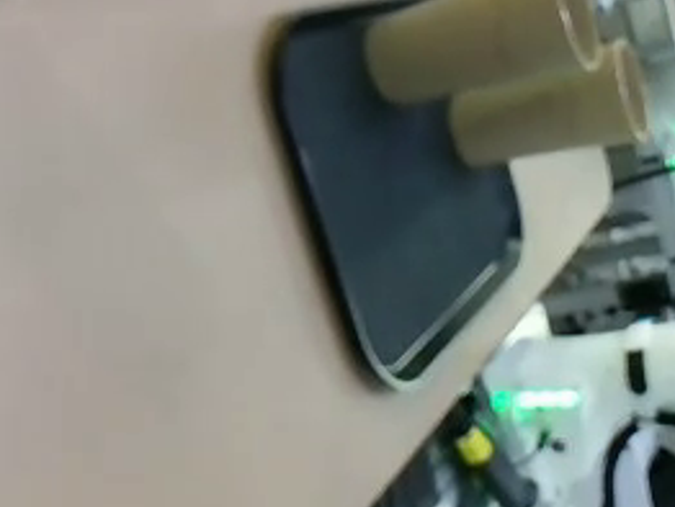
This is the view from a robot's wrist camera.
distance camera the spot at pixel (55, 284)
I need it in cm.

40.7 centimeters

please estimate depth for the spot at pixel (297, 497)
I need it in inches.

20.8 inches

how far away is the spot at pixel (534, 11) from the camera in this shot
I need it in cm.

60.4 centimeters

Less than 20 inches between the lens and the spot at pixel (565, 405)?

No

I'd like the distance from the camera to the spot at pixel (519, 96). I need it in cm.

76.0 centimeters

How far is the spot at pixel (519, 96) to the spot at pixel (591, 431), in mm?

534 millimeters

